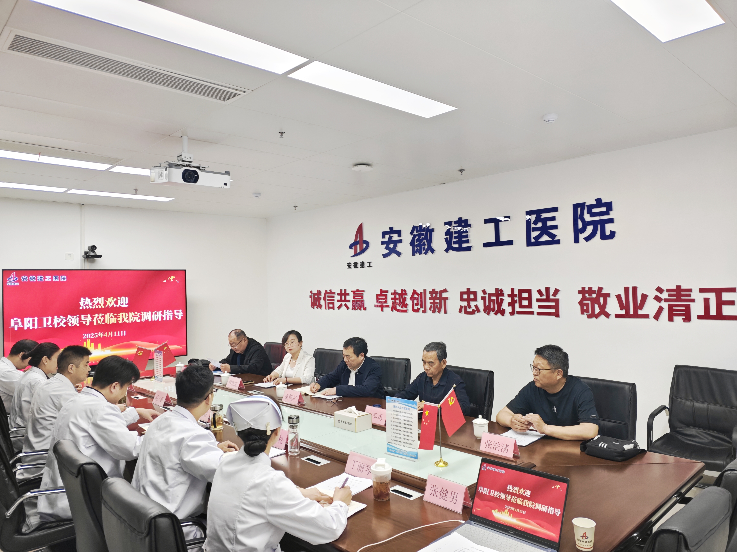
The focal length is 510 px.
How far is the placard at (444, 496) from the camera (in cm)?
220.6
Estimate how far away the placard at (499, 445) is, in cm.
276.8
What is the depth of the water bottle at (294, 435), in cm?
290.5
